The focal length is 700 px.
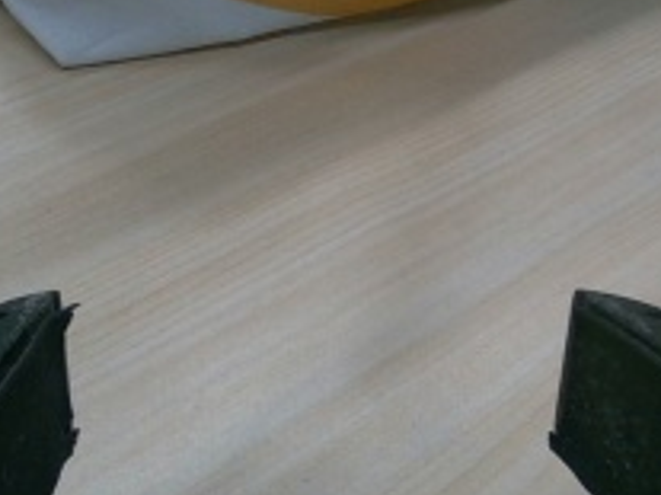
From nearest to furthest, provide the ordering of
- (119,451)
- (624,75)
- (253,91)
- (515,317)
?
(119,451) → (515,317) → (253,91) → (624,75)

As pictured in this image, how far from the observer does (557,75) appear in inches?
8.77

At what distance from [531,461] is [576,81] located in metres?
0.127

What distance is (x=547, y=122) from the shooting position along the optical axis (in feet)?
0.683

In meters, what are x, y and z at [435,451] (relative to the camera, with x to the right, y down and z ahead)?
(0.021, 0.041, 0.141)

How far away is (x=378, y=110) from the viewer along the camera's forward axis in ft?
0.657

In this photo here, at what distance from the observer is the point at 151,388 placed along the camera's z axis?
0.139 metres

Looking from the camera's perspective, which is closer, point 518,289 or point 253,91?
point 518,289

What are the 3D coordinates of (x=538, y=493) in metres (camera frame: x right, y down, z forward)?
(0.041, 0.049, 0.140)

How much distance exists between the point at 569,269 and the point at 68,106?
0.445 ft

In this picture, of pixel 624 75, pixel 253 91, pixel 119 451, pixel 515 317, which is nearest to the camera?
pixel 119 451

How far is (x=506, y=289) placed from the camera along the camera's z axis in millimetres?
169

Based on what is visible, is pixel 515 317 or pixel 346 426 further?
pixel 515 317

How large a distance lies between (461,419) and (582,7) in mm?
164

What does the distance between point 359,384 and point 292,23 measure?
11.1cm

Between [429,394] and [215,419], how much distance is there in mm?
46

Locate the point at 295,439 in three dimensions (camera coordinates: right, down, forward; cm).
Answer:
(-0.7, 3.9, 13.7)

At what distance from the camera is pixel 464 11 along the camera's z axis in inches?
9.29

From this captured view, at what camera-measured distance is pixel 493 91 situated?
213mm

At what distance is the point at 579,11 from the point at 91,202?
6.96 inches

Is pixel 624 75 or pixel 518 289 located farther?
pixel 624 75

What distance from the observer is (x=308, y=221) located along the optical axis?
172mm

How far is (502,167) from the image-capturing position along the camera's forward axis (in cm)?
19.4
